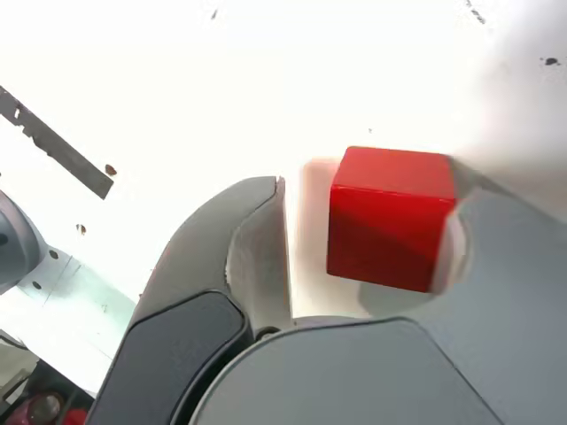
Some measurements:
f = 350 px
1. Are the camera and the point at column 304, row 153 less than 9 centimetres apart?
no
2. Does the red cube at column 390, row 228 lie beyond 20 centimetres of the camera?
no
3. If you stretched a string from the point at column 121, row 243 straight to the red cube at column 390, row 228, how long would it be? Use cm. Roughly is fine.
19 centimetres
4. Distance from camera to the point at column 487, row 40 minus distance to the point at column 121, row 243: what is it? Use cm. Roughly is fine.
-12 centimetres
